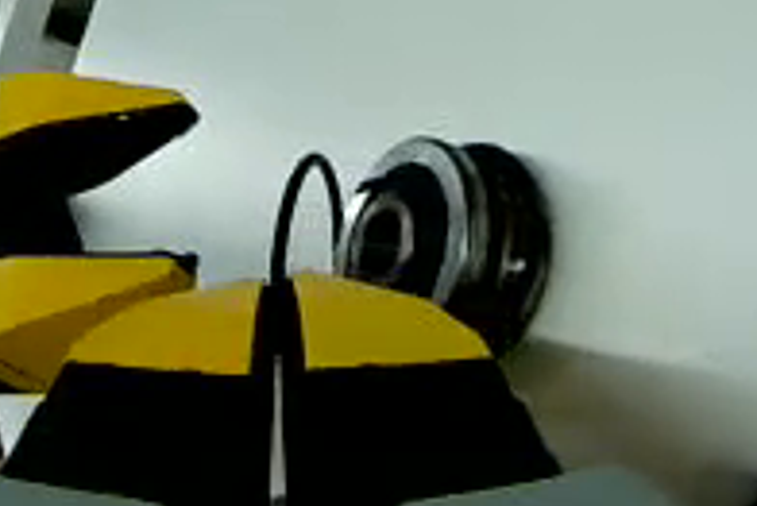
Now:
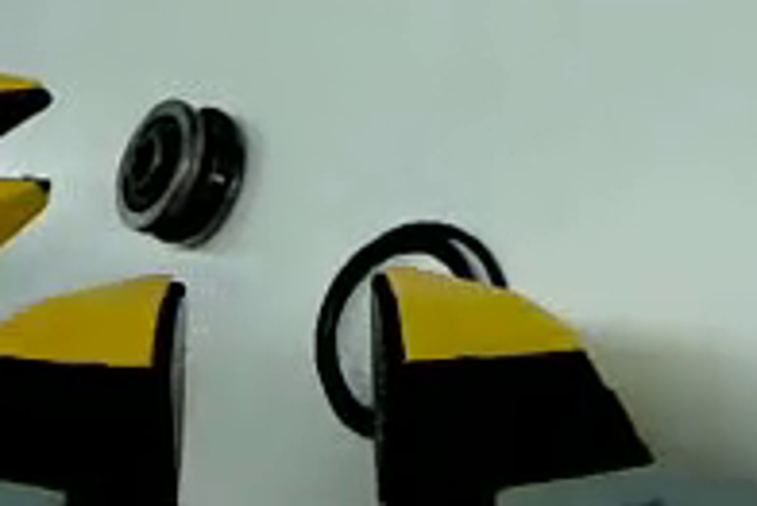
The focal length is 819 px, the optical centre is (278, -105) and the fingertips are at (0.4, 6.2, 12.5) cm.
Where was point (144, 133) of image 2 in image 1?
[378, 195]
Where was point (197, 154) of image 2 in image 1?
[480, 235]
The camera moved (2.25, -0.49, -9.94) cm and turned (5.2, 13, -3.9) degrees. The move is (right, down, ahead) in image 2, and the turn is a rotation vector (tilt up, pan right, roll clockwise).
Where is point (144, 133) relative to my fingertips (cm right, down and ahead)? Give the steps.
Same point in image 1: (378, 195)
Lens distortion: large, but it has little effect on this depth
Without the rotation = (378, 195) rotated by (-5.2, -13, 3.9) degrees = (167, 283)
Parallax in y = 283 - 133 = 150 px
Pixels from centre = 283 - (-105) = 388 px
Depth = (focal length × move down - pixels from centre × move ahead) / parallax = (819 × (-0.49) - 388 × (-9.94)) / 150 = (-401.31 - (-3856.72)) / 150 = 3455.41 / 150 = 23.0 cm
Right of the camera ≈ -3.9 cm
Down from the camera ≈ 7.0 cm
From the fingertips = (right, down, depth) - fingertips = (-3.9, 7.0, 23.0) - (0.4, 6.2, 12.5) = (-4.3, 0.8, 10.5) cm
Is that point where the fingertips would close? no
